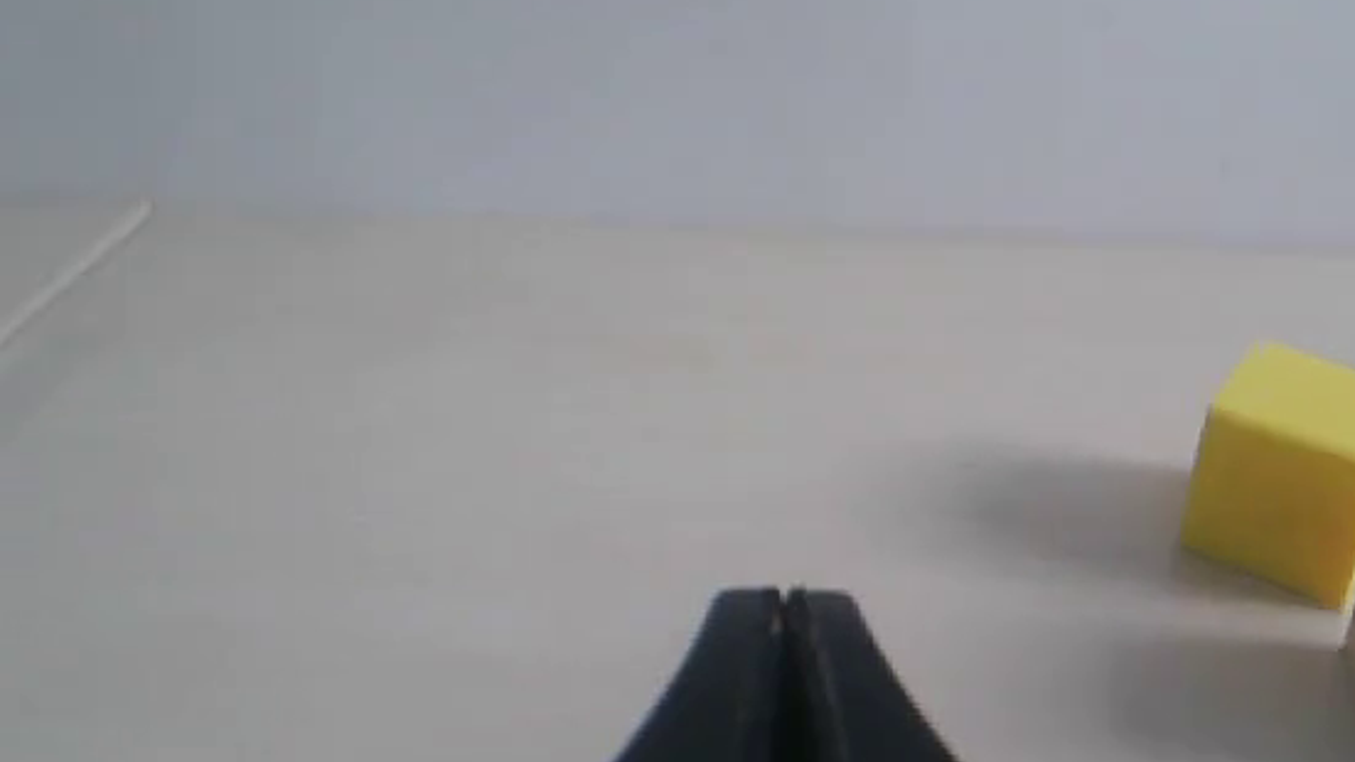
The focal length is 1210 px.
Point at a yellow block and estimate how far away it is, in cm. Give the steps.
Position in the image: (1304, 436)
Edge pixels: (1260, 573), (1328, 362)
Apparent span = sqrt((1328 - 1260)**2 + (573 - 362)**2) = 222 px
Physical span ~ 8.3 cm
Depth = focal length * physical span / apparent span = 1210 * 8.3 / 222 = 45.2 cm
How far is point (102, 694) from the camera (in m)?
0.38
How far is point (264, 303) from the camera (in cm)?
60.2
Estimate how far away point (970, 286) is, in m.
0.64
